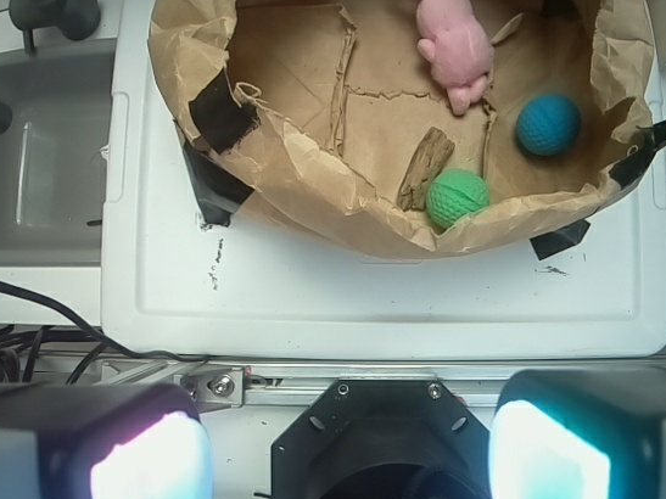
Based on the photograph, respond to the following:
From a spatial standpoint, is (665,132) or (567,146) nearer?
(665,132)

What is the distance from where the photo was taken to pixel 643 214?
0.283m

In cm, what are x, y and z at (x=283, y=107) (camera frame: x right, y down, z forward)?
(-3.6, -10.3, 29.3)

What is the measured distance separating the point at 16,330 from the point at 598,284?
1.424 ft

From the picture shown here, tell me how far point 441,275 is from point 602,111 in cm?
13.7

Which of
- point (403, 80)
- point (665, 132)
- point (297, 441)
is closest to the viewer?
point (665, 132)

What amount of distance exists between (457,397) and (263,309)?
146mm

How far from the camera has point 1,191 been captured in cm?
30.5

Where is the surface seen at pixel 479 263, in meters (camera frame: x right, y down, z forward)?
(0.103, 0.010, 0.282)

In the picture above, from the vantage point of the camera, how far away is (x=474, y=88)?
28.0 centimetres

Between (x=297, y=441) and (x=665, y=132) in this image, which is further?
(x=297, y=441)

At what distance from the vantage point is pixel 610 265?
0.281 m

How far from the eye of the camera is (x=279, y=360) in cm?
28.0

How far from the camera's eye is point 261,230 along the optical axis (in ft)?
0.943

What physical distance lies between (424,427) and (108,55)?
0.357 metres

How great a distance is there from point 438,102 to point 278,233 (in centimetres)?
15.1

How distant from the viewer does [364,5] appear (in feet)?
0.981

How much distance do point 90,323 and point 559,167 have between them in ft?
1.175

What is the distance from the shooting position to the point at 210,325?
0.280 metres

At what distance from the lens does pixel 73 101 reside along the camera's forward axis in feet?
1.009

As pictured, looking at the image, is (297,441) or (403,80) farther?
(403,80)

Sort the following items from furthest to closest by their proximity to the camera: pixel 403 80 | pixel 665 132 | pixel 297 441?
1. pixel 403 80
2. pixel 297 441
3. pixel 665 132

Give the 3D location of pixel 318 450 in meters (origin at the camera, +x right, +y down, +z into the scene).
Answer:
(-0.009, 0.128, 0.248)
